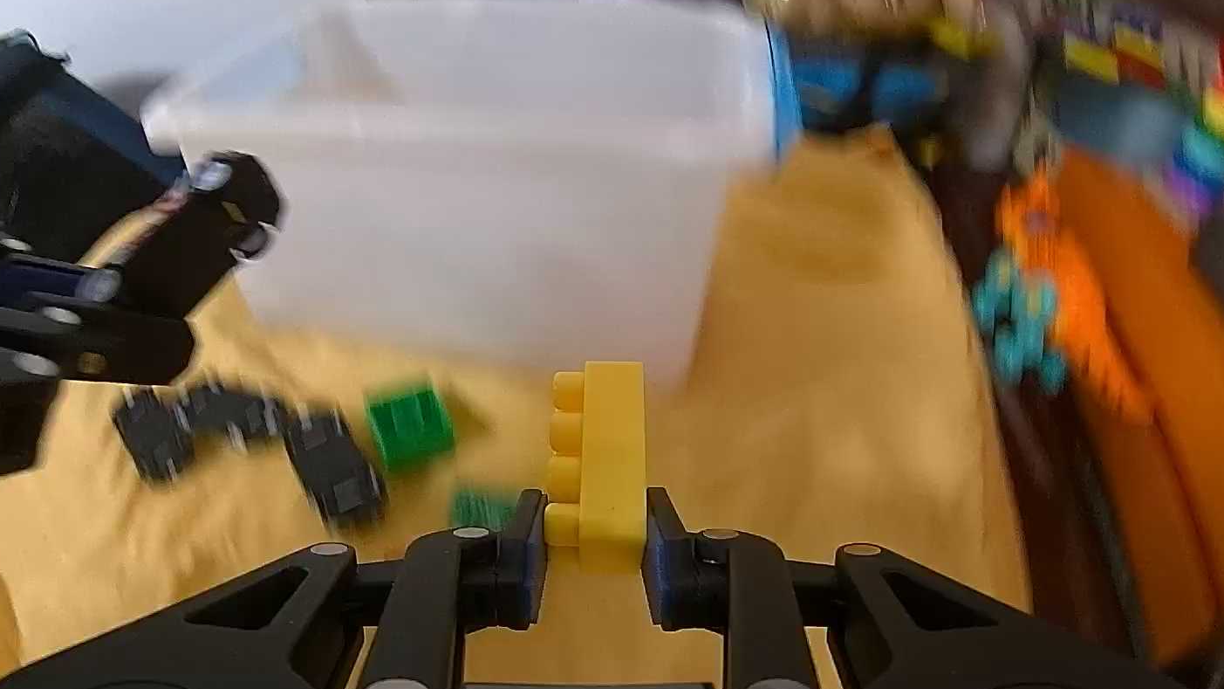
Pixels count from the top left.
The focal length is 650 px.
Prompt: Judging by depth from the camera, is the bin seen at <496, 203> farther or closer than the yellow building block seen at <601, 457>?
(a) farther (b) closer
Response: (a)

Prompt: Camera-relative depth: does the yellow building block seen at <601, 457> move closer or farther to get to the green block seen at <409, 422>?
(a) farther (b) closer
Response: (a)

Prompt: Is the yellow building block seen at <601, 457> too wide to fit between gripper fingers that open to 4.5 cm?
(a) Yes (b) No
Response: (b)

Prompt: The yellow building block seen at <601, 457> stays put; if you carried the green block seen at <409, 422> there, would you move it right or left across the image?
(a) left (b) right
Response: (b)

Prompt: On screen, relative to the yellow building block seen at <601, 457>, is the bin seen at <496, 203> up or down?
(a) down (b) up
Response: (b)

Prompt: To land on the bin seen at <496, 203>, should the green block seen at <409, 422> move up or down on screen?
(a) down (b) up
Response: (b)

